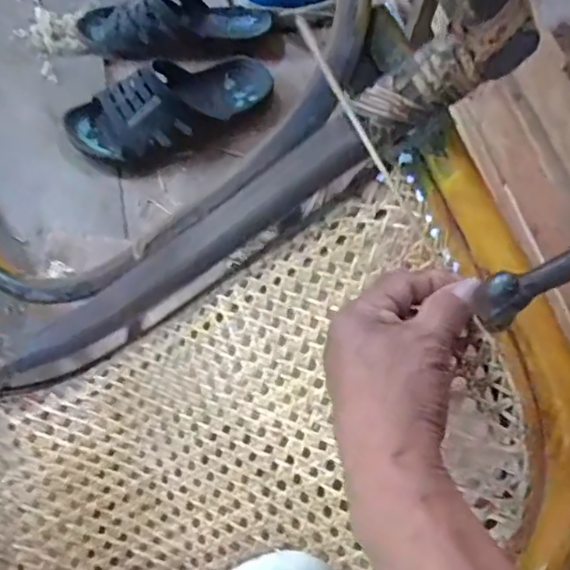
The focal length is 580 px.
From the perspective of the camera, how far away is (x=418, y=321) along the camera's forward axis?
11.91 inches

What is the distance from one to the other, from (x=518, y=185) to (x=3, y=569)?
536mm

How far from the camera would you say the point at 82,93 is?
709mm

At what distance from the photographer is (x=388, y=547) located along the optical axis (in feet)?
0.789

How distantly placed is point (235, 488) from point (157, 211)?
0.352m

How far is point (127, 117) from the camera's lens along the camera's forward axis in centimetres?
65.7

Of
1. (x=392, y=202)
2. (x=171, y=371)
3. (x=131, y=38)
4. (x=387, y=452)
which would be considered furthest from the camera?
(x=131, y=38)

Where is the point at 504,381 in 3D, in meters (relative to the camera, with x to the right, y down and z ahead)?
(0.121, 0.053, 0.321)

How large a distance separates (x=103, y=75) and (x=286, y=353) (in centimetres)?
50.0

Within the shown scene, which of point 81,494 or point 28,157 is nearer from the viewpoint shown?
point 81,494

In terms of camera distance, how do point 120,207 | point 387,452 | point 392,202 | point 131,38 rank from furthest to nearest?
point 131,38, point 120,207, point 392,202, point 387,452

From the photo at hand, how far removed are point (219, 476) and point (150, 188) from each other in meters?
0.370

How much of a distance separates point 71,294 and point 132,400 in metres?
0.099

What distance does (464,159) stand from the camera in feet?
1.119

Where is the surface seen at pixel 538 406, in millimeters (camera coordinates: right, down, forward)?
(137, 65, 316)

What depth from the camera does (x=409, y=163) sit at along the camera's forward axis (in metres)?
0.359

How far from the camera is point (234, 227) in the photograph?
39.7 cm

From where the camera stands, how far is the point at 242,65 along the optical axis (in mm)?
731

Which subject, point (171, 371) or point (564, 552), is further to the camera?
point (171, 371)

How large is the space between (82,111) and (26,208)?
0.134m

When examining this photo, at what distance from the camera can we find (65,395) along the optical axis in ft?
1.509

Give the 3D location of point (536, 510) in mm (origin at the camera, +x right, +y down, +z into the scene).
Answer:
(136, 122, 316)

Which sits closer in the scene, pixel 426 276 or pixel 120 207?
pixel 426 276
